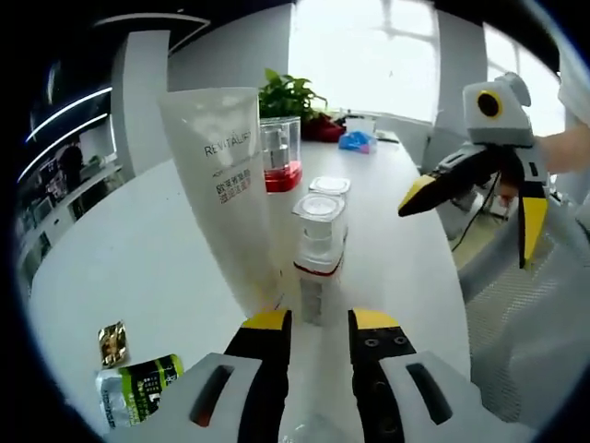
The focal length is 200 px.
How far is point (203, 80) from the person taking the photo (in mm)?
1858

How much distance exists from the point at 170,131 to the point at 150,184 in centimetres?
72.1

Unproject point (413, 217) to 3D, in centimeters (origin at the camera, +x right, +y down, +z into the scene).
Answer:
(18.4, -1.9, 32.7)

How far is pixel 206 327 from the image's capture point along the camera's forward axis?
0.158 m

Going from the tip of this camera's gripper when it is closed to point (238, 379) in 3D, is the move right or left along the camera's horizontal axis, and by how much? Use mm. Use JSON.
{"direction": "left", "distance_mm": 23}

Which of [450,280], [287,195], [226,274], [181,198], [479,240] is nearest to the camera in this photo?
[226,274]

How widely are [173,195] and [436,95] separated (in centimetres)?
234.1

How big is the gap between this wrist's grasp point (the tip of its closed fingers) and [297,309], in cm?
6.6

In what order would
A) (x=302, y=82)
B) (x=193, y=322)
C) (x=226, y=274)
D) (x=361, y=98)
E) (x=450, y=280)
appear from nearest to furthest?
1. (x=226, y=274)
2. (x=193, y=322)
3. (x=450, y=280)
4. (x=302, y=82)
5. (x=361, y=98)

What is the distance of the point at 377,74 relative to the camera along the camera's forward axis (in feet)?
5.066

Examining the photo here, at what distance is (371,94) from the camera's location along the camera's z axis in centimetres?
171.0

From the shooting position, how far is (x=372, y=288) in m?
0.205

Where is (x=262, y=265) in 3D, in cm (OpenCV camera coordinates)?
(-3.2, 2.3, 11.7)

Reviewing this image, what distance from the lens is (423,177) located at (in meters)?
0.158

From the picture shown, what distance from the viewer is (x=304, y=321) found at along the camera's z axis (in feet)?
0.567

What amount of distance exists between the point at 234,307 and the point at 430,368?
0.187 m

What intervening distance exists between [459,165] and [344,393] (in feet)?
0.736

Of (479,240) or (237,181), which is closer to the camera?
(237,181)

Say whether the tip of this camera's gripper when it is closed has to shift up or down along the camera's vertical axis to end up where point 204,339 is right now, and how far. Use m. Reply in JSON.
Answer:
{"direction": "down", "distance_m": 0.059}

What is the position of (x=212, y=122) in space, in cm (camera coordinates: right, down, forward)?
(-4.0, -4.2, 6.2)

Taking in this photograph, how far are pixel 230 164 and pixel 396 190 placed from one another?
41.7 centimetres

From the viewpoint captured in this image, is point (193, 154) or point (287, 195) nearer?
point (193, 154)

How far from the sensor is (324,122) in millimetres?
843

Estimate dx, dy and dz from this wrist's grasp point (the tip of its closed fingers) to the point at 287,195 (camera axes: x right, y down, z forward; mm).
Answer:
(-15, -72, 7)

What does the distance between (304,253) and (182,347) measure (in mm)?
163

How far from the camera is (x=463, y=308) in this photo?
16.6 centimetres

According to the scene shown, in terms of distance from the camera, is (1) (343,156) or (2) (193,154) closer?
(2) (193,154)
